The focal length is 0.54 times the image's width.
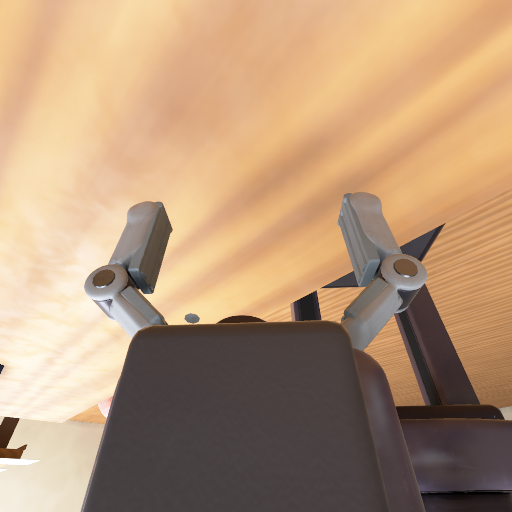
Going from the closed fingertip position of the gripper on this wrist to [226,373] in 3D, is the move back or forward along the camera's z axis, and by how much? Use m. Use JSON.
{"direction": "back", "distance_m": 0.082}

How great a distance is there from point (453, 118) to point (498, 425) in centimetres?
53.8

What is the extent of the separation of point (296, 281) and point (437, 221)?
0.110 m

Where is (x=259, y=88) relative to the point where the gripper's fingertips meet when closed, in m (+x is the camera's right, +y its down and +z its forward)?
(0.003, -0.055, 0.009)

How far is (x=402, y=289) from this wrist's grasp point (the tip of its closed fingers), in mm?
62

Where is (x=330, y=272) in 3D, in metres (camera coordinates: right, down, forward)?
(0.060, 0.013, 0.234)

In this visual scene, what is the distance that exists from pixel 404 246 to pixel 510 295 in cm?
126.4

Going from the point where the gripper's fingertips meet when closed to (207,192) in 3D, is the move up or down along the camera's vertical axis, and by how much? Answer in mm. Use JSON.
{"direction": "up", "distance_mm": 19}

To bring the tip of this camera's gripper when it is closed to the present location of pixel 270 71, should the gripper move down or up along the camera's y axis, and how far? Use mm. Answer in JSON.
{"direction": "up", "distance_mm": 60}

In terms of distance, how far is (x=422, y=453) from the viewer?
42.8 cm

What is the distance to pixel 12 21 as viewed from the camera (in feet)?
0.359

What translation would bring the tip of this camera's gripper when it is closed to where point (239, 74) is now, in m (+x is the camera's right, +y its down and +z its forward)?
(-0.006, -0.059, 0.005)

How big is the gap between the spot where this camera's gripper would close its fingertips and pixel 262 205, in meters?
0.062

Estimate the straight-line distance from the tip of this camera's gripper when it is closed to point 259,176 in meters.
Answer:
0.052

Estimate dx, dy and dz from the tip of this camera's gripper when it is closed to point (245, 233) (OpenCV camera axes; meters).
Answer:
(-0.006, 0.003, 0.080)

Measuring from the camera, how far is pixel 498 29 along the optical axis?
11.3cm

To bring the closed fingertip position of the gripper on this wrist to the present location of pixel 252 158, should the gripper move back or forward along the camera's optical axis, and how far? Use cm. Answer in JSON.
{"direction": "forward", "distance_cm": 3.6}

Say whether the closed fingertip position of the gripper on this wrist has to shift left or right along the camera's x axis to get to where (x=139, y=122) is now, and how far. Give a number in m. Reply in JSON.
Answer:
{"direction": "left", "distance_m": 0.055}

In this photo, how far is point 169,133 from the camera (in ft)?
0.471

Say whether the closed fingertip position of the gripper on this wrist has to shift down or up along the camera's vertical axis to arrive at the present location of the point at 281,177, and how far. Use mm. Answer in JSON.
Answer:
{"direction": "up", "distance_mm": 26}
